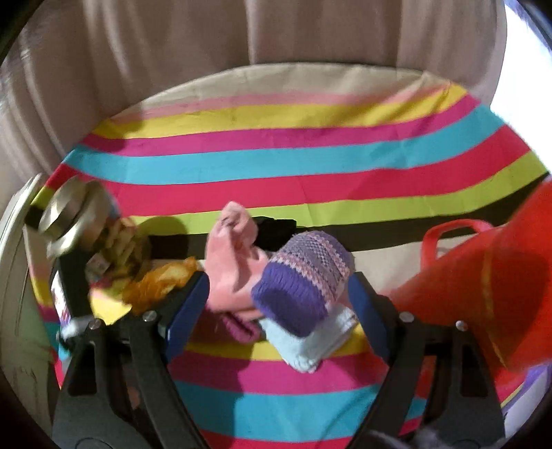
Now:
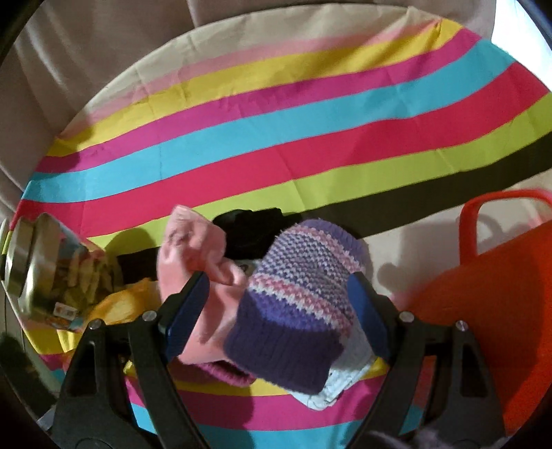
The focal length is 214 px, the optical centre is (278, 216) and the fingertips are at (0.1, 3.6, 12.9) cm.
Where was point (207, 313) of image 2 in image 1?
[239, 274]
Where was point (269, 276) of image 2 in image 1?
[287, 254]
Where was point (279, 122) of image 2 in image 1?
[303, 157]
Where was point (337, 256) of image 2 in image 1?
[330, 255]
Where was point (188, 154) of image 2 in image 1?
[226, 168]
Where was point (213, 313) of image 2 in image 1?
[243, 275]
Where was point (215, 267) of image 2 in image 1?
[248, 247]
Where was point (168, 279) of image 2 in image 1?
[216, 247]
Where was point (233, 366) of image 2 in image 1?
[243, 323]
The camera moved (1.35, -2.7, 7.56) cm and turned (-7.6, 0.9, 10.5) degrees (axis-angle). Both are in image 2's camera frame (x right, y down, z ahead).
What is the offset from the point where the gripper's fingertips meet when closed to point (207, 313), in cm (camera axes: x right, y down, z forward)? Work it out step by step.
In image 1: (239, 274)
Lens distortion: too large to triangulate
Depth by eye ≈ 11.3 cm
Right of the camera ≈ -4.2 cm
Down from the camera ≈ 5.8 cm
From the fingertips = (right, down, depth) - fingertips = (-4.2, 5.8, 11.3) - (0.1, 3.6, 12.9) = (-4.3, 2.2, -1.6) cm
If I closed now, would that point be between the fingertips? maybe
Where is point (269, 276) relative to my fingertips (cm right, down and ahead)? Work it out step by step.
In image 1: (287, 254)
Lens distortion: small
With the camera's turn undone = (287, 254) rotated by (7.6, -0.9, -10.5) degrees = (288, 223)
Shift in y = 223 - 276 = -53 px
Pixels from centre = 223 - 216 = 7 px
Depth = (focal length × move down - pixels from centre × move ahead) / shift = (214 × (-2.7) - 7 × 7.56) / (-53) = (-577.8 - 52.92) / (-53) = -630.72 / (-53) = 11.9 cm
Right of the camera ≈ -0.5 cm
Down from the camera ≈ 3.5 cm
From the fingertips = (right, down, depth) - fingertips = (-0.5, 3.5, 11.9) - (0.1, 3.6, 12.9) = (-0.6, -0.1, -1.0) cm
If I closed now, would that point be between the fingertips? yes
